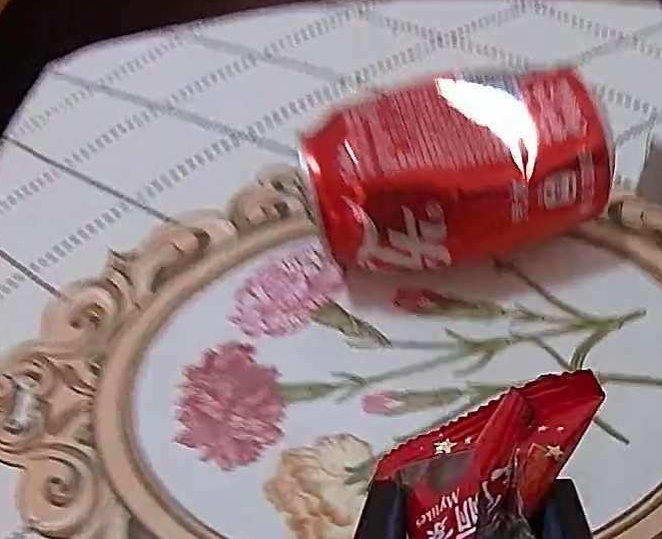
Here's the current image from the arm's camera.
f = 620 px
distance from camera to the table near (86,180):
0.301m
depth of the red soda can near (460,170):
0.198m
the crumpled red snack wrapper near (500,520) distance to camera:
0.095m
